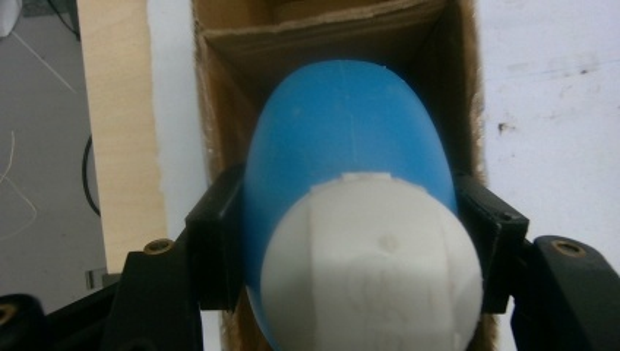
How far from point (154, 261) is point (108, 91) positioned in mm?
330

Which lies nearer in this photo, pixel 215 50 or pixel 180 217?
pixel 215 50

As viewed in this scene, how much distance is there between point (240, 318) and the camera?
0.101 m

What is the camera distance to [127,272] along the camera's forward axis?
0.063 meters

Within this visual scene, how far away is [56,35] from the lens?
1.116m

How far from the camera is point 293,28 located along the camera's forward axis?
0.382 ft

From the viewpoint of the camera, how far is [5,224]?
1.147 meters

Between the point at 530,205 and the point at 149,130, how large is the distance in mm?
353

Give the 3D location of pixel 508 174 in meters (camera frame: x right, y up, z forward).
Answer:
(0.162, 0.001, 0.258)

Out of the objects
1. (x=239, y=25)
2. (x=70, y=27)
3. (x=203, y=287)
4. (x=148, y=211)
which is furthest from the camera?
(x=70, y=27)

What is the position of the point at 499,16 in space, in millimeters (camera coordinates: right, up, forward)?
(155, 131, 258)

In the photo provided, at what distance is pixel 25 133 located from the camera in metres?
1.134

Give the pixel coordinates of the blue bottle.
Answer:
(344, 138)

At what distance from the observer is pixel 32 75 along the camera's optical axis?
3.705 feet

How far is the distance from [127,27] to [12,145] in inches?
47.72

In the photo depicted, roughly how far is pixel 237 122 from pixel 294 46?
0.042 m

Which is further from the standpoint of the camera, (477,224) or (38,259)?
(38,259)

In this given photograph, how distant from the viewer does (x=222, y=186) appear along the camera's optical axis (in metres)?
0.087
